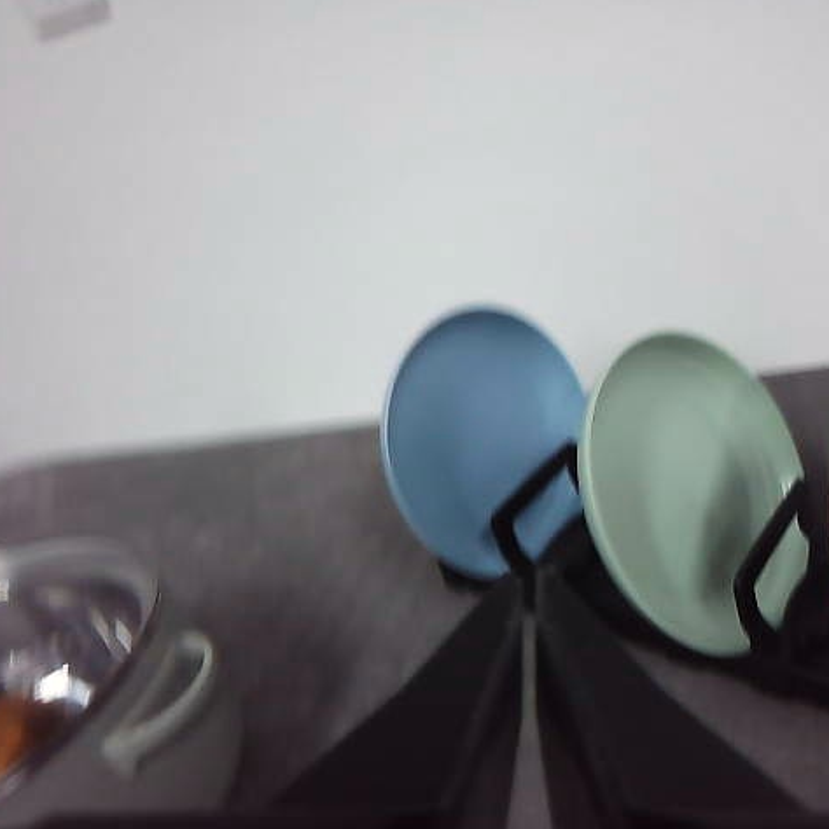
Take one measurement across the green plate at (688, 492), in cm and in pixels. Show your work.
True size ≈ 19.6 cm
Opposite edges: (662, 335), (727, 659)
Size in the image = √((727 - 662)² + (659 - 335)²) = 330 px
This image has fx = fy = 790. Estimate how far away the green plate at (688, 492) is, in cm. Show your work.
Depth = focal length × true size / size in the image = 790 × 19.6 / 330 = 46.9 cm
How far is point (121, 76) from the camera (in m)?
0.777
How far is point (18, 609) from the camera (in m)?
0.510
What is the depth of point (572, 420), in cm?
63.3
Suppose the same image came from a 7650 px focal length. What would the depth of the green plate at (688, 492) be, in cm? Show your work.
Depth = focal length × true size / size in the image = 7650 × 19.6 / 330 = 454.4 cm
